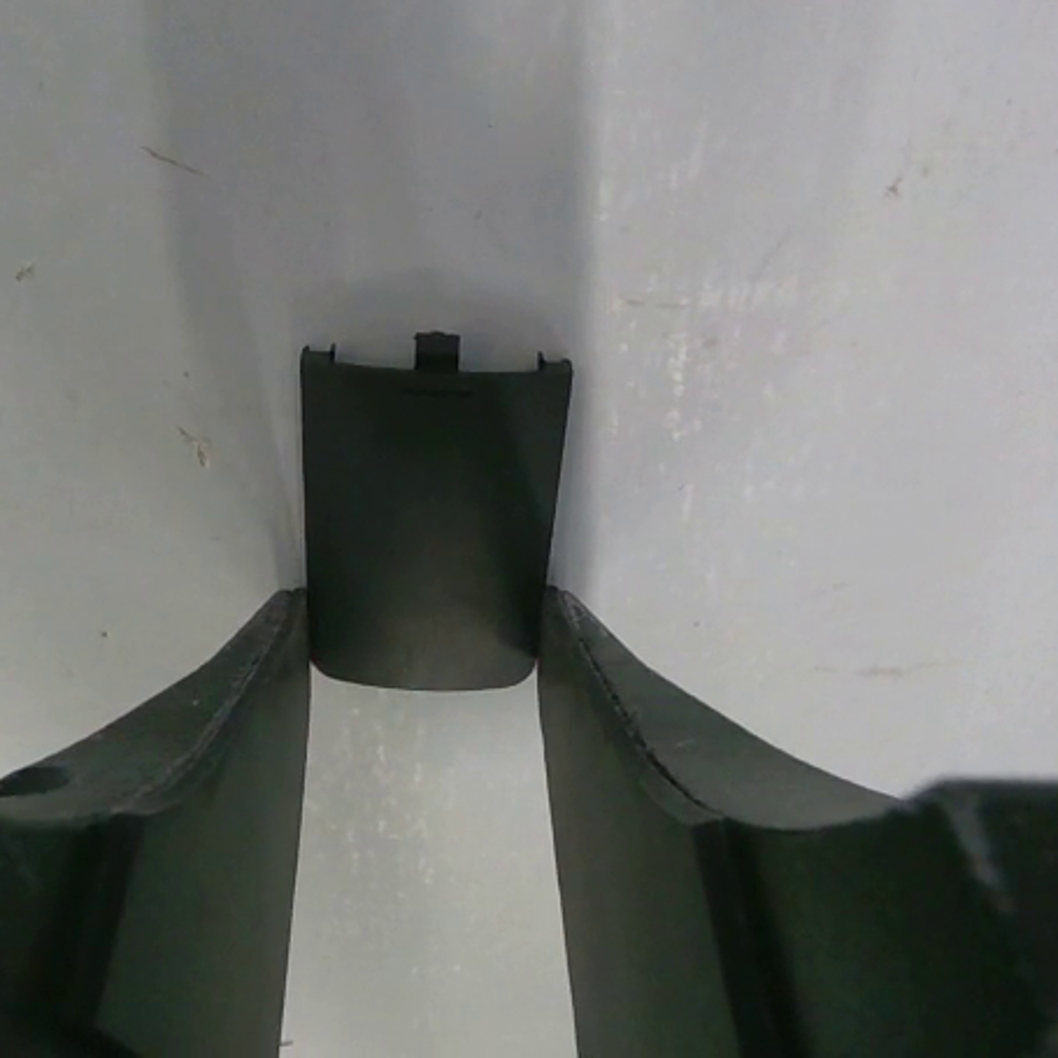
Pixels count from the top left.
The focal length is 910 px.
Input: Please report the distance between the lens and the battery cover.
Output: 13.3 centimeters
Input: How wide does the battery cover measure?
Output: 3.7 centimeters
